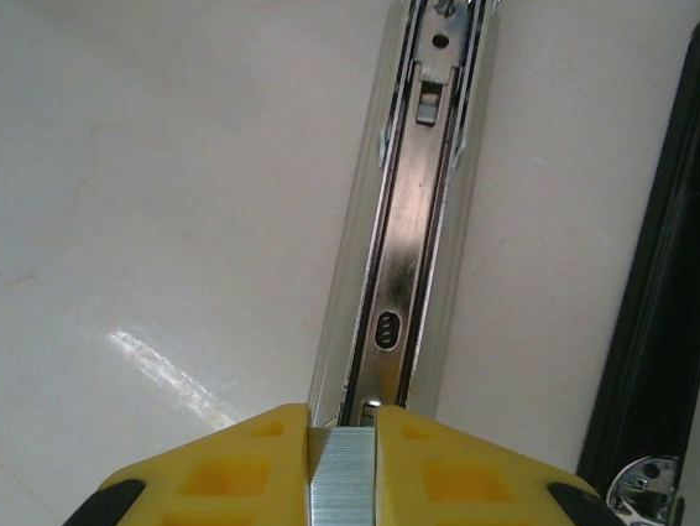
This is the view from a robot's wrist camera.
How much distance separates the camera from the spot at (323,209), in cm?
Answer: about 14.7 centimeters
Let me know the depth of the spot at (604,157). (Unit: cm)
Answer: about 13.9 centimeters
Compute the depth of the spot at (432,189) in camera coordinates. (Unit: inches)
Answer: about 4.6 inches
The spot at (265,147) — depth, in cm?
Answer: about 14.9 centimeters
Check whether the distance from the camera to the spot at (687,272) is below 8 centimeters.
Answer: no
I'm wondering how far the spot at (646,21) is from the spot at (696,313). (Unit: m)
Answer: about 0.083 meters
